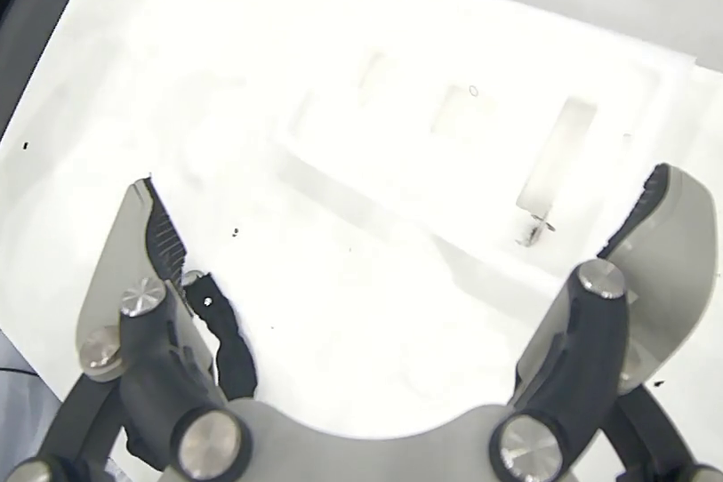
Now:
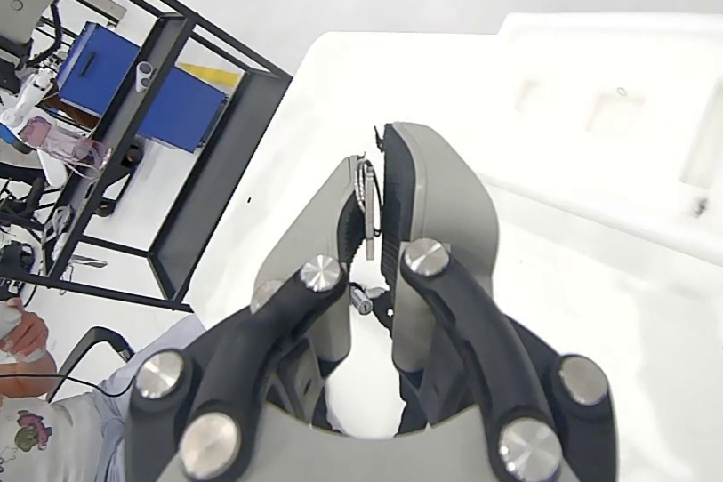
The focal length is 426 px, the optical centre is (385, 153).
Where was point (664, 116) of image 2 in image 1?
[512, 126]
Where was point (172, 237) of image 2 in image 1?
out of view
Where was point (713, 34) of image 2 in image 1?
[573, 42]
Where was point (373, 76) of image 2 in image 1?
[186, 2]
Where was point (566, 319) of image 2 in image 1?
[394, 326]
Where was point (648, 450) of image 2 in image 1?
hidden
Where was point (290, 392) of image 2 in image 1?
on the gripper
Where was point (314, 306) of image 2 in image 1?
on the gripper
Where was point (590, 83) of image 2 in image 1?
[442, 71]
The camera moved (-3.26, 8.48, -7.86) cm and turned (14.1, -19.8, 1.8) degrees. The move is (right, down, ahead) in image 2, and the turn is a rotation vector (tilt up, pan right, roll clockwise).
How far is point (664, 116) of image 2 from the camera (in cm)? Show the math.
Same point in image 1: (512, 126)
Lens distortion: too large to triangulate
Estimated depth ≈ 36.5 cm
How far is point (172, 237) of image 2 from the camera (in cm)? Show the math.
Same point in image 1: out of view, so can't triangulate
Estimated depth ≈ 140.1 cm
